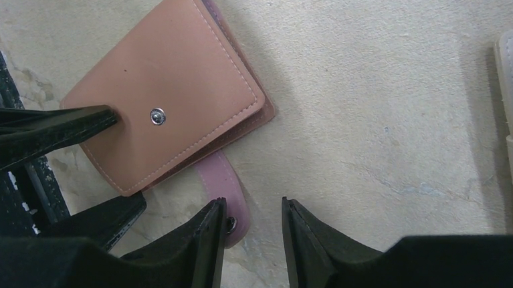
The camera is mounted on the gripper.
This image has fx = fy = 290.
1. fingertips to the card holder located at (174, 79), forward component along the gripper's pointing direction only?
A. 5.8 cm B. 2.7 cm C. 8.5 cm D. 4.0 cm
D
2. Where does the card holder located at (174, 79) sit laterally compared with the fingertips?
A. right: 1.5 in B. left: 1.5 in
B
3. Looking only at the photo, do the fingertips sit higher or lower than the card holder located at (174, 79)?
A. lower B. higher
A
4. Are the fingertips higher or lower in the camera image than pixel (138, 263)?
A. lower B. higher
B
